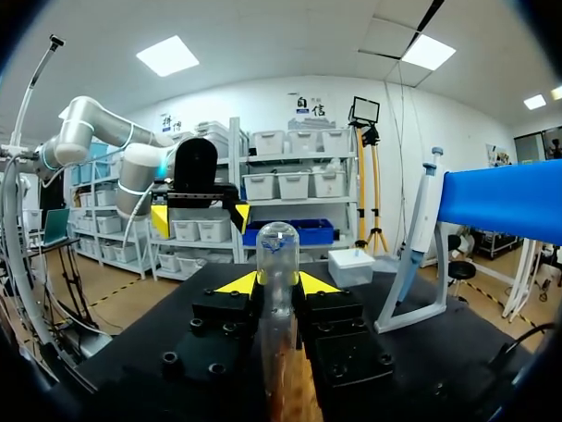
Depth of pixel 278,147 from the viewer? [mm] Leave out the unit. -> 1765
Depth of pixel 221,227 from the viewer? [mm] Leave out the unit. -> 1905
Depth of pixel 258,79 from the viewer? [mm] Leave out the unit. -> 2244
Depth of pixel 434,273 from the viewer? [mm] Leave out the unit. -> 1748
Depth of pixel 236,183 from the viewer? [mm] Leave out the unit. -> 1813
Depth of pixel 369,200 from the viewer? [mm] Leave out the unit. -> 2214
